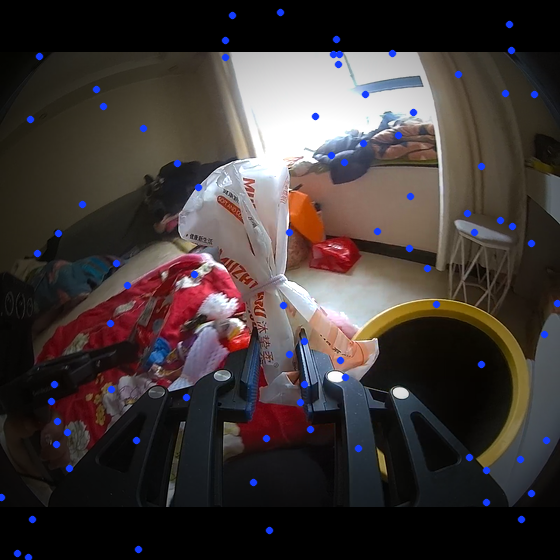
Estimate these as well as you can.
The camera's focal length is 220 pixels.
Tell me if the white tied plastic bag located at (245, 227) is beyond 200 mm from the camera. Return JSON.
{"estimate": false}
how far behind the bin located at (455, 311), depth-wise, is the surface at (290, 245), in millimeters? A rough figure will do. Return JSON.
{"estimate_mm": 1285}
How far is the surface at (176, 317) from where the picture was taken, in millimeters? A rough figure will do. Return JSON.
{"estimate_mm": 434}
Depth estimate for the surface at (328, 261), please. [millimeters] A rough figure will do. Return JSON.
{"estimate_mm": 1467}
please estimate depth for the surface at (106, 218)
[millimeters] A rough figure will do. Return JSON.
{"estimate_mm": 1591}
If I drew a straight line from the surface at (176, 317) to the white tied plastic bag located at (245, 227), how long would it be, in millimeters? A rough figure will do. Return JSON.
{"estimate_mm": 397}
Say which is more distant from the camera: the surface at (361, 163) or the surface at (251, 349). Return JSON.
{"estimate": "surface at (361, 163)"}
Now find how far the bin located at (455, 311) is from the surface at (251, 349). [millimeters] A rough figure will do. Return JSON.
{"estimate_mm": 315}
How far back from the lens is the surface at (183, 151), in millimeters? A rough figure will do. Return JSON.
{"estimate_mm": 2048}
